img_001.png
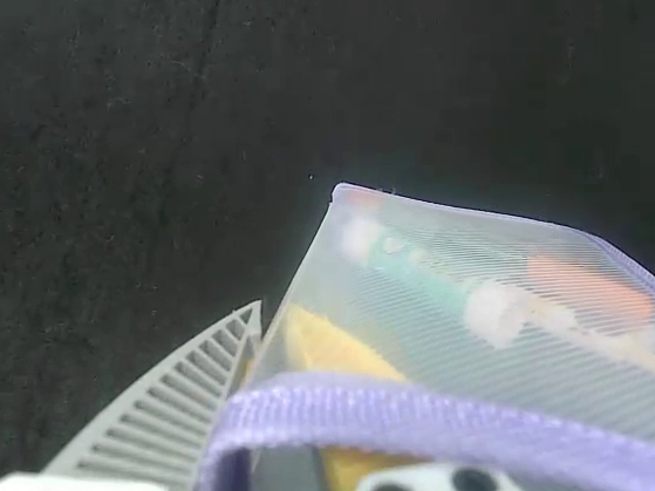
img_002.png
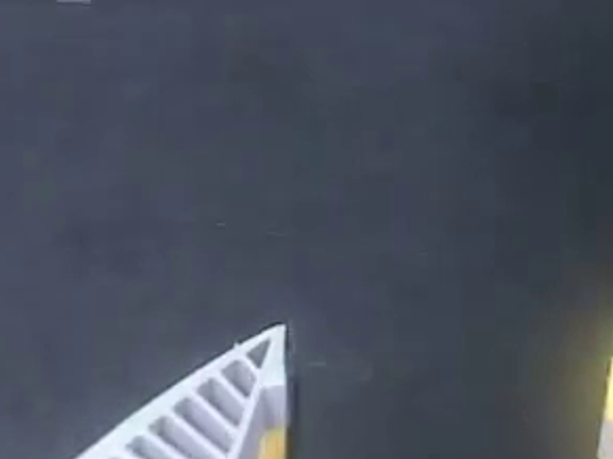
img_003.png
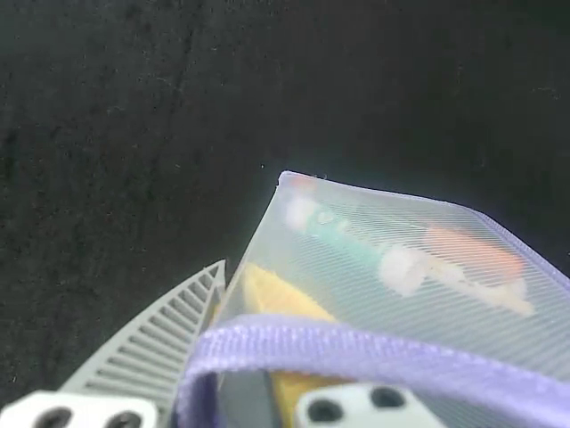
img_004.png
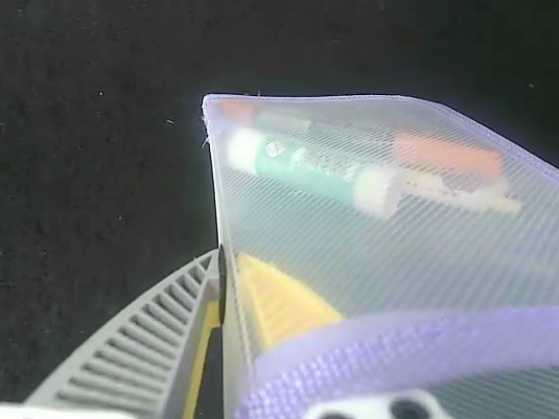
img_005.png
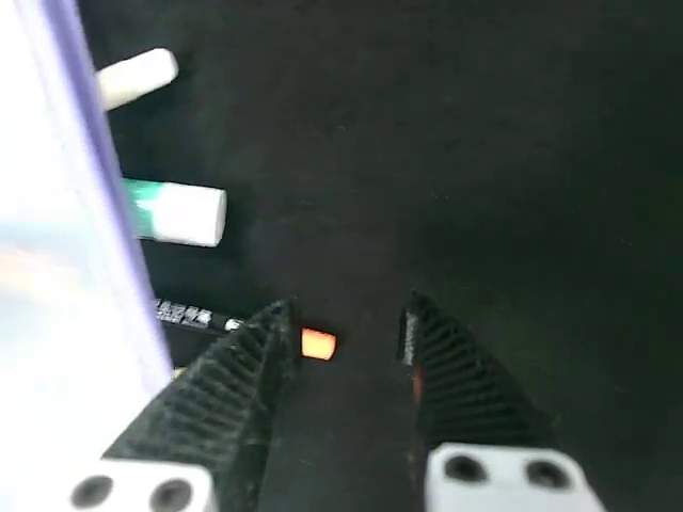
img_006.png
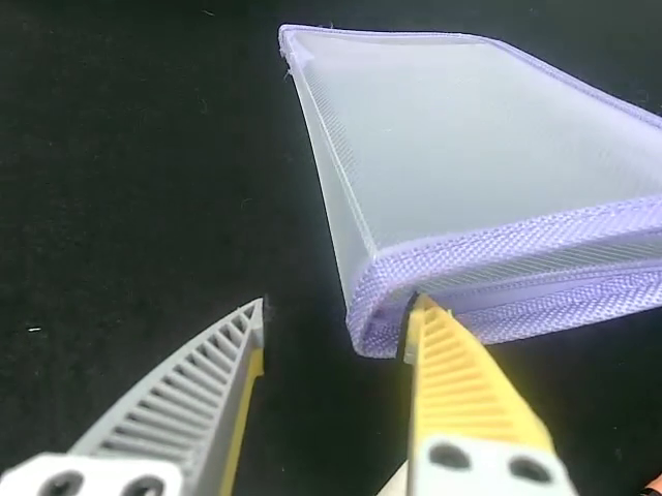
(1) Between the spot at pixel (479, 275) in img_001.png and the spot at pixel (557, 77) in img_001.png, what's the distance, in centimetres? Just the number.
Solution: 10.5
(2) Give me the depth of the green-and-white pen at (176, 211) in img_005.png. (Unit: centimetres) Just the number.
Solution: 17.6
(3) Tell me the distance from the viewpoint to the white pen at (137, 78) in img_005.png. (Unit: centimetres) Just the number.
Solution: 17.2
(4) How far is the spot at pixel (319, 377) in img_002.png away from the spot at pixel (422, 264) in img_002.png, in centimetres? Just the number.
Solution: 4.3
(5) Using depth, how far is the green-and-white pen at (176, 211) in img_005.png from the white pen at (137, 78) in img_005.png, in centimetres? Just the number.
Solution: 4.9
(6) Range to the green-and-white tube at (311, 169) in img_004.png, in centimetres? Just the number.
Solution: 22.5
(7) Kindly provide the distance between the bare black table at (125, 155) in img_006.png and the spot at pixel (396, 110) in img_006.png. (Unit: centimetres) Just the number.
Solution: 14.9
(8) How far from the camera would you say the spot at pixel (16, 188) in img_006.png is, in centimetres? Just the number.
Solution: 22.6
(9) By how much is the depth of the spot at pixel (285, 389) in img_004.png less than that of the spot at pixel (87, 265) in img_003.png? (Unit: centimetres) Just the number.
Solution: 15.3
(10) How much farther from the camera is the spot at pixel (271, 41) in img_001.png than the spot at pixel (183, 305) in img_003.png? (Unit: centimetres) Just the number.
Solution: 12.2
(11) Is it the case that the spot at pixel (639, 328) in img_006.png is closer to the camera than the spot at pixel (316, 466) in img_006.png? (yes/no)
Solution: no
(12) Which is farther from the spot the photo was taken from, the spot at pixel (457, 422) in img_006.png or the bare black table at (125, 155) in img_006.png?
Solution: bare black table at (125, 155) in img_006.png
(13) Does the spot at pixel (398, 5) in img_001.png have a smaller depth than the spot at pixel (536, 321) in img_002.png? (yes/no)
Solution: yes
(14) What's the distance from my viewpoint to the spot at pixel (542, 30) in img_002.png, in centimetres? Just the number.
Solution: 27.0
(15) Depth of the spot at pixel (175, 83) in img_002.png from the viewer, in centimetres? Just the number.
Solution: 26.6
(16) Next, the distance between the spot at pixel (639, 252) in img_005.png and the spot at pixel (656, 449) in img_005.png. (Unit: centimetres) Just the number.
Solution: 8.9
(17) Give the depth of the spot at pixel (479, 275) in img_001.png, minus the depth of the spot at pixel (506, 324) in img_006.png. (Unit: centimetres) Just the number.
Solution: 4.3
